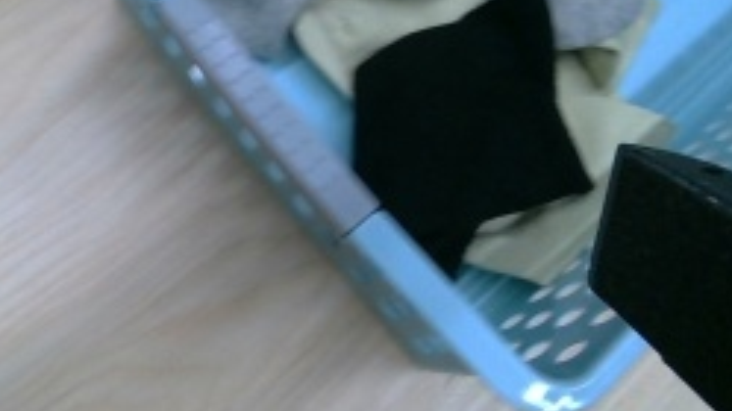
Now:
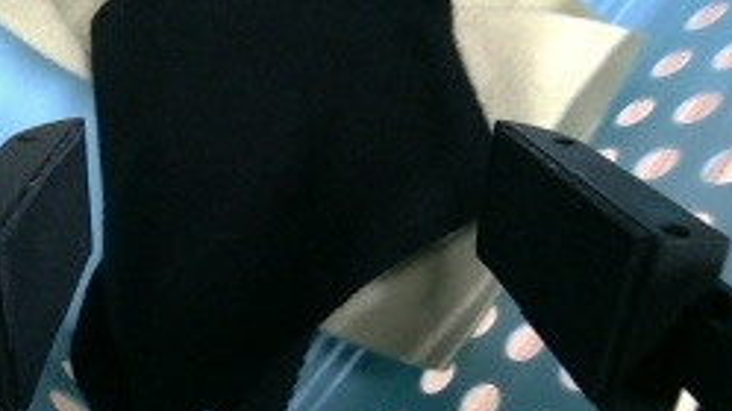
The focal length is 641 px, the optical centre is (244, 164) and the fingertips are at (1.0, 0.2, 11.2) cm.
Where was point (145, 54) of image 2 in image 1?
[389, 83]
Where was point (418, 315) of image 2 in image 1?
[532, 251]
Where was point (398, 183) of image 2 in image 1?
[523, 168]
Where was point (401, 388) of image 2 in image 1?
[516, 306]
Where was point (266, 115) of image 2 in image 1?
[451, 121]
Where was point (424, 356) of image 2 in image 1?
[534, 274]
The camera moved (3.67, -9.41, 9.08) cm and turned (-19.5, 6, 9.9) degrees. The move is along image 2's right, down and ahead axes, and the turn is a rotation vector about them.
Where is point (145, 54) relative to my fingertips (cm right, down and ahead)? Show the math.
In image 1: (389, 83)
Lens distortion: small
Without the rotation = (389, 83) rotated by (19.5, -6, -9.9) degrees = (294, -175)
Disparity in y = -175 - 54 = -229 px
Pixels from centre = -175 - 164 = -339 px
Depth = (focal length * move down - pixels from centre * move ahead) / disparity = (641 * (-9.41) - (-339) * 9.08) / (-229) = (-6031.81 - (-3078.12)) / (-229) = -2953.69 / (-229) = 12.9 cm
Right of the camera = (x - centre x) * depth / focal length = (145 - 244) * 12.9 / 641 = -2.0 cm
Down from the camera = (y - centre y) * depth / focal length = (54 - 164) * 12.9 / 641 = -2.2 cm
Offset = (right, down, depth) - fingertips = (-2.0, -2.2, 12.9) - (1.0, 0.2, 11.2) = (-3.0, -2.4, 1.7) cm
Between the fingers? no
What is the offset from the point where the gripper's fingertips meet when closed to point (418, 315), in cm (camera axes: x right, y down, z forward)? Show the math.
In image 1: (532, 251)
Lens distortion: small
Without the rotation = (532, 251) rotated by (19.5, -6, -9.9) degrees = (452, -13)
Disparity in y = -13 - 315 = -328 px
Pixels from centre = -13 - 164 = -177 px
Depth = (focal length * move down - pixels from centre * move ahead) / disparity = (641 * (-9.41) - (-177) * 9.08) / (-328) = (-6031.81 - (-1607.16)) / (-328) = -4424.65 / (-328) = 13.5 cm
Right of the camera = (x - centre x) * depth / focal length = (418 - 244) * 13.5 / 641 = 3.7 cm
Down from the camera = (y - centre y) * depth / focal length = (315 - 164) * 13.5 / 641 = 3.2 cm
Offset = (right, down, depth) - fingertips = (3.7, 3.2, 13.5) - (1.0, 0.2, 11.2) = (2.7, 3.0, 2.3) cm
Between the fingers? no
